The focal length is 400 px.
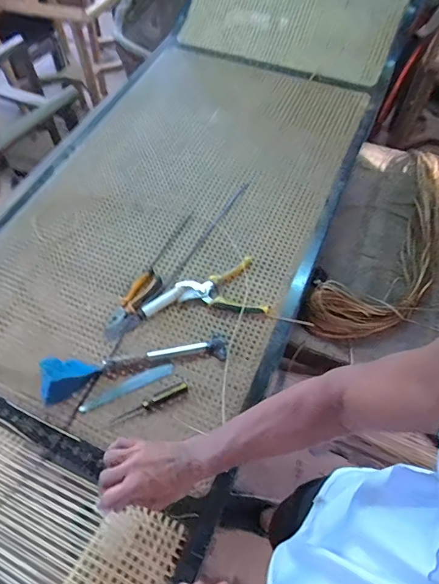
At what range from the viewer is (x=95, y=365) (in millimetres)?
768

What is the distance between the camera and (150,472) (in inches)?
20.46

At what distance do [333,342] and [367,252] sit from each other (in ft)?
0.955

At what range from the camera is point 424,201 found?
1.035 meters

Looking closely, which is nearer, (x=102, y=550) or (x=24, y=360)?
(x=102, y=550)

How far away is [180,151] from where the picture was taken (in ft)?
3.448

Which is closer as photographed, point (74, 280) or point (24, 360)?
point (24, 360)

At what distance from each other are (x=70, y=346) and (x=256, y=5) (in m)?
1.365

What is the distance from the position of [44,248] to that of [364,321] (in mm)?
739

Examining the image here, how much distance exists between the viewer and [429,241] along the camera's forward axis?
39.37 inches

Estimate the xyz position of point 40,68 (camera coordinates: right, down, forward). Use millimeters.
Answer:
(-1087, -1357, 2413)

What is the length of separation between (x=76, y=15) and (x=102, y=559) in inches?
74.55

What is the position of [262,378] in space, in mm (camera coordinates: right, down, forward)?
(82, 165, 758)

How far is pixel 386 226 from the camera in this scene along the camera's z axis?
106.8 cm

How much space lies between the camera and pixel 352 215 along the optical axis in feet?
3.505

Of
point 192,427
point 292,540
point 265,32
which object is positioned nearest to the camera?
point 292,540

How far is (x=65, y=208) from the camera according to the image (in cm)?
96.6

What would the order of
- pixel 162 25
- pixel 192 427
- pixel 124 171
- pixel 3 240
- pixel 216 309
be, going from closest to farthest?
pixel 192 427 < pixel 216 309 < pixel 3 240 < pixel 124 171 < pixel 162 25

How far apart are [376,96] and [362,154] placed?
9.33 inches

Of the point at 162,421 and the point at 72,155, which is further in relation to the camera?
the point at 72,155

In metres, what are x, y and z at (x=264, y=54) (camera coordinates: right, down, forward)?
(0.183, -0.977, 1.647)

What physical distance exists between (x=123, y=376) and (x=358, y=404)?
47.6 cm

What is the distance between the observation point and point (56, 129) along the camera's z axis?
198.1cm
